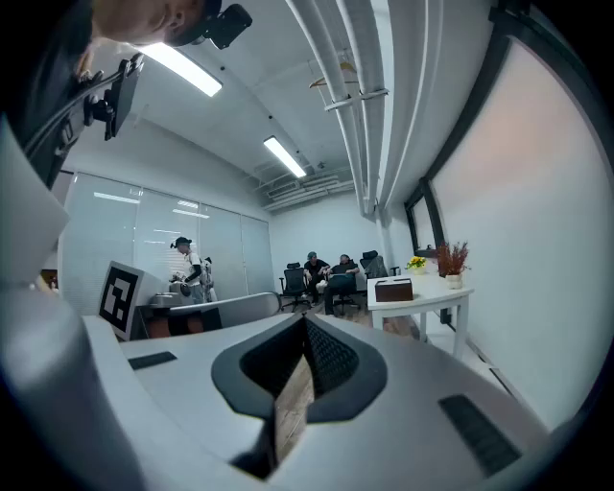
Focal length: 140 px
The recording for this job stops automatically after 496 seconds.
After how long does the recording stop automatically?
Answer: 496 seconds
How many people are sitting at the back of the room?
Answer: Two
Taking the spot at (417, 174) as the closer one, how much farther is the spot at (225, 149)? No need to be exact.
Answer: 1.2 m
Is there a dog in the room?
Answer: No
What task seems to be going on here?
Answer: Using a gripper in an office
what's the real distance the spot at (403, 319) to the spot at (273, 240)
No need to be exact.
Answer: 3.8 m
